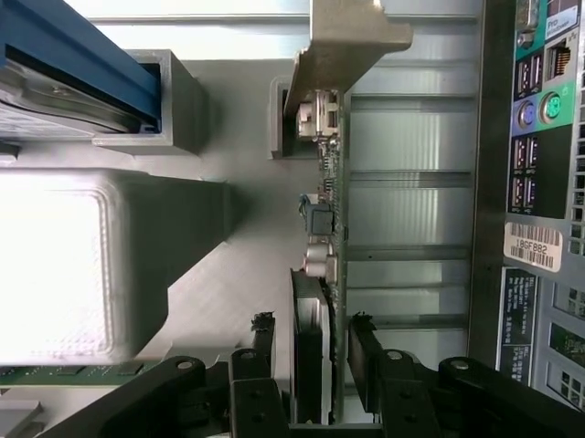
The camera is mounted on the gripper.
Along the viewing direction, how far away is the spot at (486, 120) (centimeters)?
about 17.3 cm

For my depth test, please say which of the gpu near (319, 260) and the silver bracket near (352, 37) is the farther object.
the gpu

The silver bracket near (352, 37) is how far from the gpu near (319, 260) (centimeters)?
about 7.2 cm

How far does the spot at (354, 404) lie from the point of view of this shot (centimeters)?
about 20.7 cm

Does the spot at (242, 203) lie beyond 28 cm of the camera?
no

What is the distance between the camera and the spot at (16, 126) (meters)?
about 0.131 m

